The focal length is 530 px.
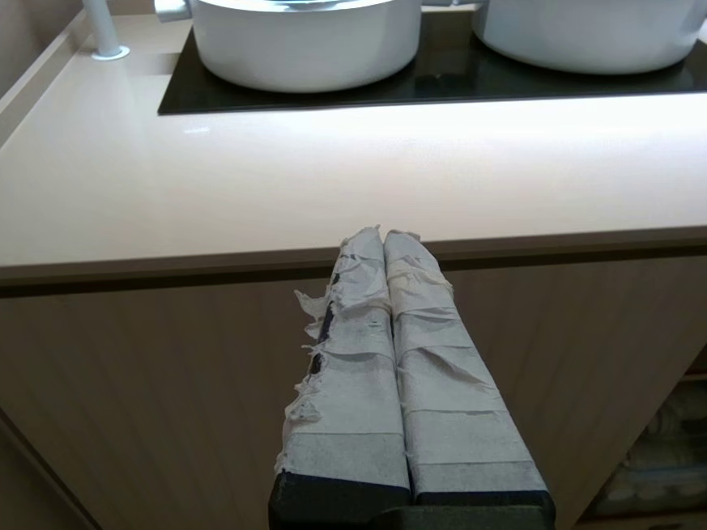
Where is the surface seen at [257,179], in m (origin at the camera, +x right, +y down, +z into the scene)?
(-0.102, -0.091, 0.568)

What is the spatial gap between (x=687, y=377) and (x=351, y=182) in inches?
28.12

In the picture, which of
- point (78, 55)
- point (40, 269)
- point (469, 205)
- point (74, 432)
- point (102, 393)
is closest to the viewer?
point (40, 269)

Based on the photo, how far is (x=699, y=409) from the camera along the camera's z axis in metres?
1.143

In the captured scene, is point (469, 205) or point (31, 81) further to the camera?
point (31, 81)

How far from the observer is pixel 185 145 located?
623 millimetres

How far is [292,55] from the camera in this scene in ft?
2.195

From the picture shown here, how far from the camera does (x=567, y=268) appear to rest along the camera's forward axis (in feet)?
1.729

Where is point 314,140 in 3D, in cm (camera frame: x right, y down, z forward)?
(-4.6, -14.7, 63.2)

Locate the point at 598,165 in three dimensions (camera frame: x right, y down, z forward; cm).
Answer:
(27.0, -10.9, 59.1)

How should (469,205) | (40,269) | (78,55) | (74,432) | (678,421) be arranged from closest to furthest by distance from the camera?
(40,269) < (469,205) < (74,432) < (78,55) < (678,421)

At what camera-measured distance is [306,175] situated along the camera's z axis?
57.1 centimetres

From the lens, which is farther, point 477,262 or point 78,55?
point 78,55

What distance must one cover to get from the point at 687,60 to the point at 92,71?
896 mm

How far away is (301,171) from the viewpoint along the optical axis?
579mm

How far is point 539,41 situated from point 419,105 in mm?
208

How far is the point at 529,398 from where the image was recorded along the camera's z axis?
0.679 metres

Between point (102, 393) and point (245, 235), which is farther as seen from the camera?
point (102, 393)

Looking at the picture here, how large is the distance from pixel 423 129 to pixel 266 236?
0.875ft

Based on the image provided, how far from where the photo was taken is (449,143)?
0.625 metres

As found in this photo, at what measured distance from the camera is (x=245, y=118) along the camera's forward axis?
2.204 ft

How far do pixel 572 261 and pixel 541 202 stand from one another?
0.066m

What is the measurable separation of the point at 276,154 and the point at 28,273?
282 millimetres
